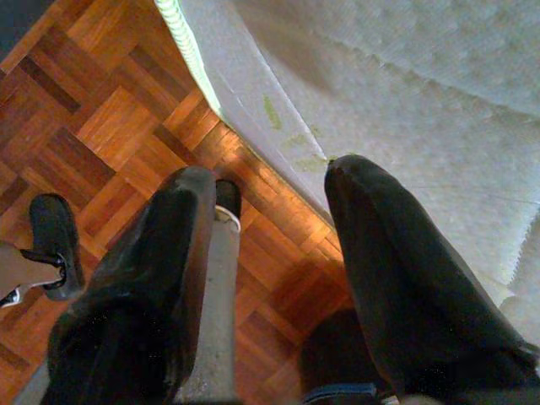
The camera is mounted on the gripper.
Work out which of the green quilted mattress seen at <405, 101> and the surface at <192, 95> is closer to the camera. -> the green quilted mattress seen at <405, 101>
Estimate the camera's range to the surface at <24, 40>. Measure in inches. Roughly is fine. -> 25 inches
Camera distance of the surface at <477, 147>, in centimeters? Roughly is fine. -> 10 centimeters
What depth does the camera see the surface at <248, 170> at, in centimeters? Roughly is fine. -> 68 centimeters
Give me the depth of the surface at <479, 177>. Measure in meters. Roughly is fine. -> 0.11 meters
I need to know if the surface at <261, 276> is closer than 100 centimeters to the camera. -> yep
